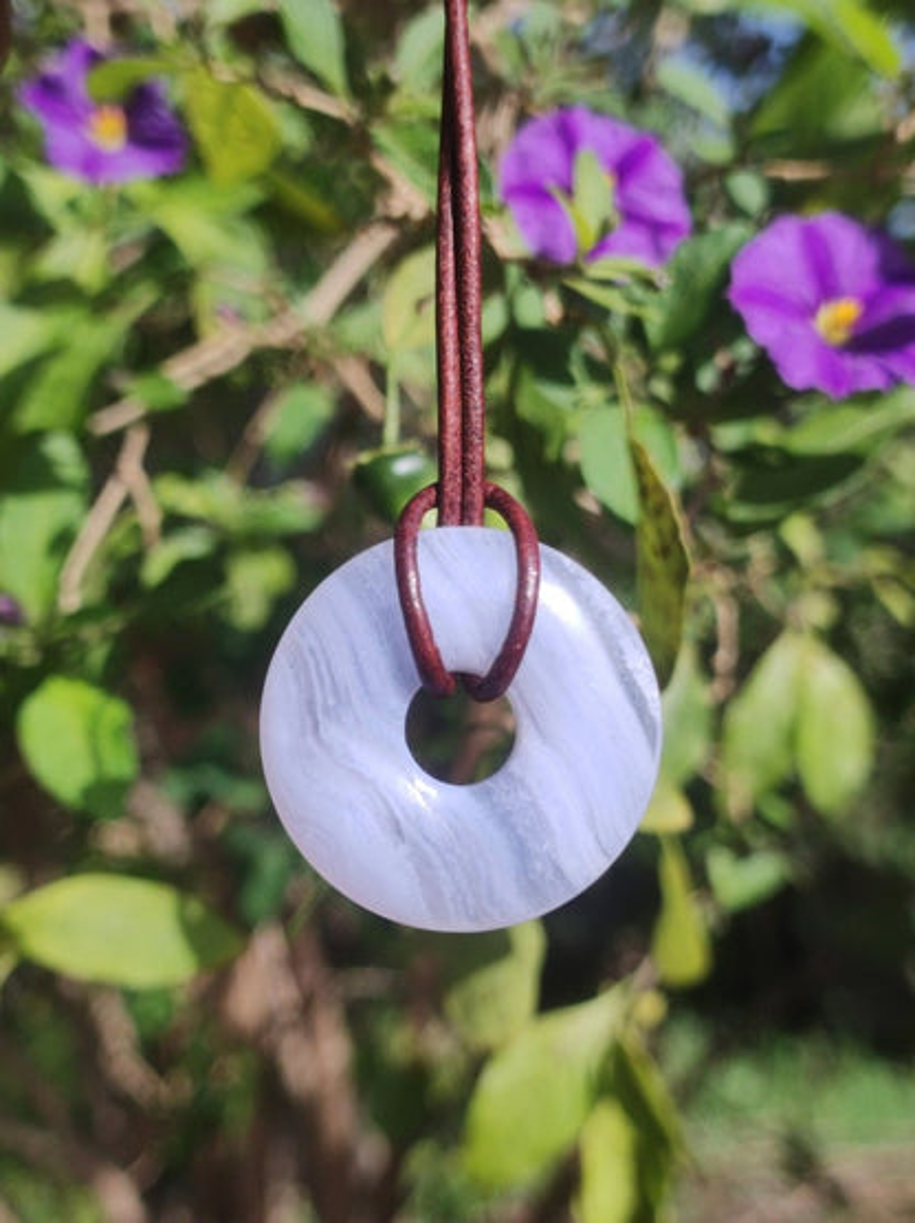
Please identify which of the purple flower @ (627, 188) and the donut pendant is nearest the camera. The donut pendant
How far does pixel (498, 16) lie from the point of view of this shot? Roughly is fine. 16 inches
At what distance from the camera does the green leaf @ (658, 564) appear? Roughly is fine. 11 inches
